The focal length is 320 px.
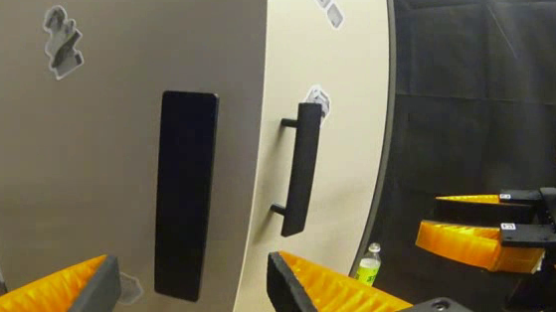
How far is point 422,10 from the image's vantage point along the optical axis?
0.642 m

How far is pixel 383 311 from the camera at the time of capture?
9.3cm

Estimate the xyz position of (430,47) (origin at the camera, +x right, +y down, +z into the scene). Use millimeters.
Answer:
(379, -266, 661)

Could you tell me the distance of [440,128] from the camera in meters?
0.674

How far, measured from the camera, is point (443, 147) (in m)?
0.669

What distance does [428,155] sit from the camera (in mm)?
695

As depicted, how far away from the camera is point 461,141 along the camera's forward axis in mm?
629

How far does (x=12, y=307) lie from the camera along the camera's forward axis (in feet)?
0.222

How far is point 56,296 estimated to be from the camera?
83 mm

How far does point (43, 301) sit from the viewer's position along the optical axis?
7.8 centimetres

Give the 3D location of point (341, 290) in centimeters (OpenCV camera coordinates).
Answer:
(2.6, 5.7, 10.8)
